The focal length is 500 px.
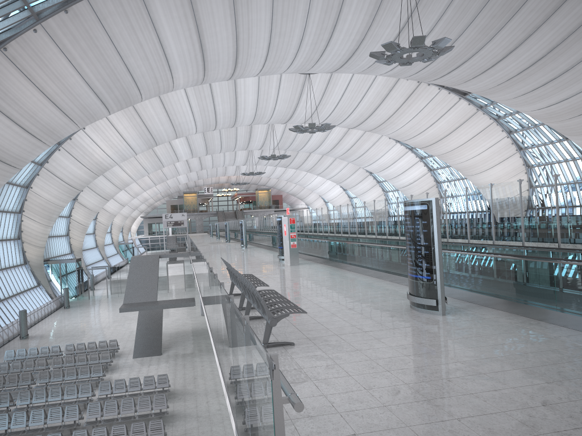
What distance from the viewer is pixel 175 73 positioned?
29.5m

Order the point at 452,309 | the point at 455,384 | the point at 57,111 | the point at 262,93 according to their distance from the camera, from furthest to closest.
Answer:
the point at 262,93 → the point at 57,111 → the point at 452,309 → the point at 455,384

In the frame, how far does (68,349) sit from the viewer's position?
85.6 feet

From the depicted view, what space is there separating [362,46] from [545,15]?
10.6 meters

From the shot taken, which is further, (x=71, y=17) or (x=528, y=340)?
(x=71, y=17)

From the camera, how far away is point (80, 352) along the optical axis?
26621 mm

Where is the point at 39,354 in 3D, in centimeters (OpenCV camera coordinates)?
(-1287, 699, 2579)

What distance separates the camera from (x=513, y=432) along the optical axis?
12.1 feet

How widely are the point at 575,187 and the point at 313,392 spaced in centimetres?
637

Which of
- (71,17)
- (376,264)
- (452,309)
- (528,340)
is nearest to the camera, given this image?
(528,340)

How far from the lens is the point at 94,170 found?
4569cm

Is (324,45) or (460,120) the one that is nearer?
(324,45)

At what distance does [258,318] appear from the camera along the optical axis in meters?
8.59

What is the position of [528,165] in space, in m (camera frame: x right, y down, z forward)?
(24.29, -5.38, 51.60)

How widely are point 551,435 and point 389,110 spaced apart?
4773cm

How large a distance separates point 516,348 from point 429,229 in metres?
2.63

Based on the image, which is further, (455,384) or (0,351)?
(0,351)

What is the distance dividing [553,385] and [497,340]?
5.54 feet

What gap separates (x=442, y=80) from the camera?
121 ft

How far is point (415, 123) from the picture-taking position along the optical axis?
1996 inches

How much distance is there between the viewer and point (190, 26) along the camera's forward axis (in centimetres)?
2607

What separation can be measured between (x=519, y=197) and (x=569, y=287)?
3583 millimetres

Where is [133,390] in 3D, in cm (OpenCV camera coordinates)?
(-604, 665, 1936)
